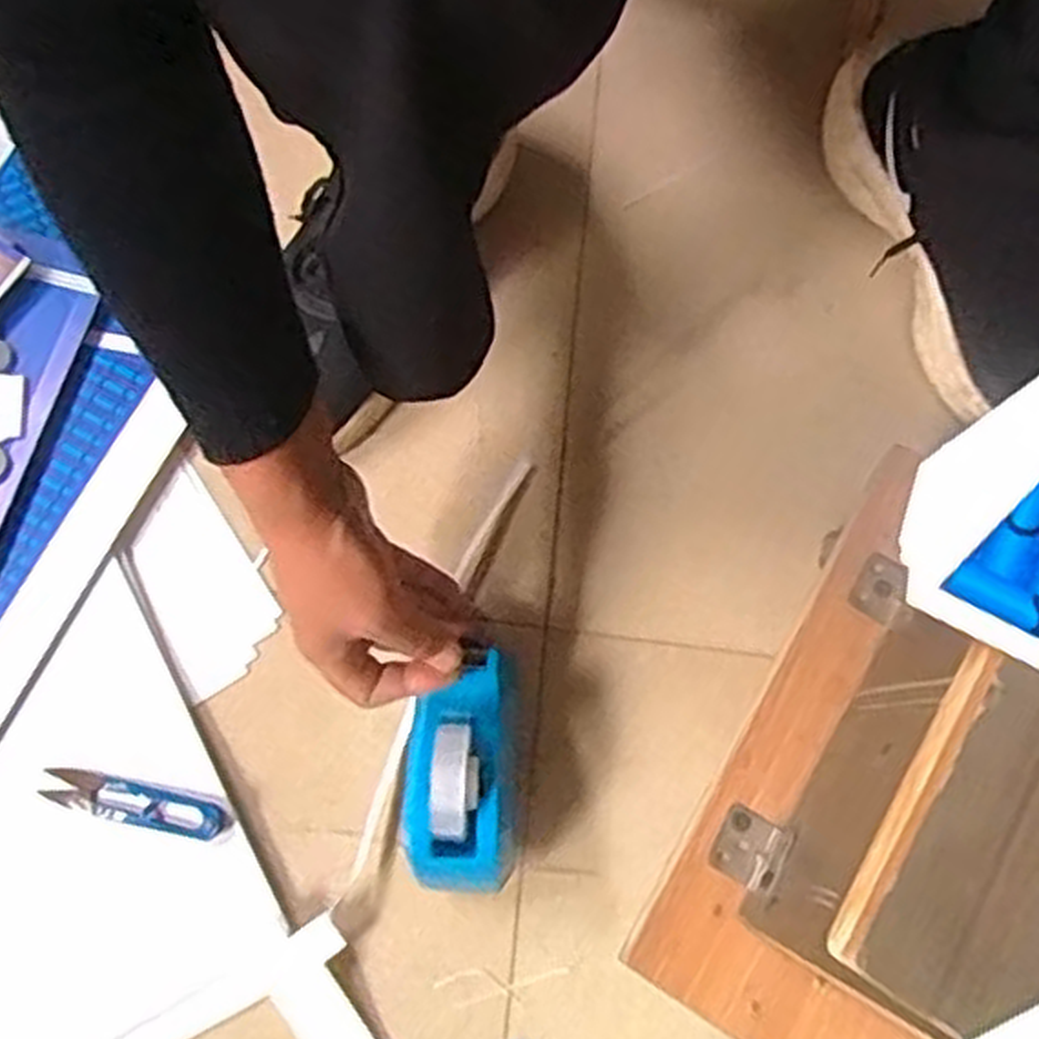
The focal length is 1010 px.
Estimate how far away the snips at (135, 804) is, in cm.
54.8
